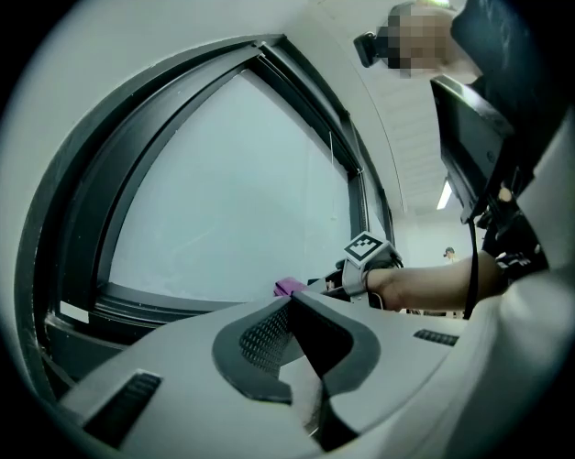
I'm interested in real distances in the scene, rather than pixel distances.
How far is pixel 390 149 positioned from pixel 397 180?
0.728m

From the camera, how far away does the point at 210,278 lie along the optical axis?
0.717 ft

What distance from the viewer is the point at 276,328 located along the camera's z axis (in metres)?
0.082

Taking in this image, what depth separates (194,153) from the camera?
0.221m

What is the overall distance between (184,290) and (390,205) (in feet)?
11.395

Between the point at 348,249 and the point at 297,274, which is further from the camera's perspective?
the point at 297,274

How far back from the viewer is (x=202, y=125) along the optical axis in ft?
0.759

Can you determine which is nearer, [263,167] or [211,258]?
[211,258]

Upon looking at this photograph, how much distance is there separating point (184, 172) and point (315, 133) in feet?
2.168

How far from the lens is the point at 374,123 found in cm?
122.0

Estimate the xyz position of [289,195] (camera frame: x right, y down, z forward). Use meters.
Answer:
(0.005, -0.100, 0.401)

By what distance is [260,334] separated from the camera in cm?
6.8

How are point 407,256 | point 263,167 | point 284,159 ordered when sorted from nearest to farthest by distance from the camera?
point 263,167, point 284,159, point 407,256

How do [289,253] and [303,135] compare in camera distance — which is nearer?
[289,253]

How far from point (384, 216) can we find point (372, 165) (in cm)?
95.3

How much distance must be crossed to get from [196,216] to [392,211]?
141.60 inches

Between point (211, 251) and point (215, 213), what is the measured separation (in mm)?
72

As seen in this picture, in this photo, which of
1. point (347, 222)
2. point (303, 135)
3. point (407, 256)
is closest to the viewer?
point (303, 135)

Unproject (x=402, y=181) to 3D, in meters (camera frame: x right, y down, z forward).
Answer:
(2.148, -0.897, 2.075)

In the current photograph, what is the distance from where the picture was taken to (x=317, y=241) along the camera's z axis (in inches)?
18.60

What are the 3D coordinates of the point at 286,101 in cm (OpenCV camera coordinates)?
(-0.6, -56.3, 47.6)

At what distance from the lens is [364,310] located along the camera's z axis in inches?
2.90

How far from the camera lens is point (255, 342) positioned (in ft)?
0.207
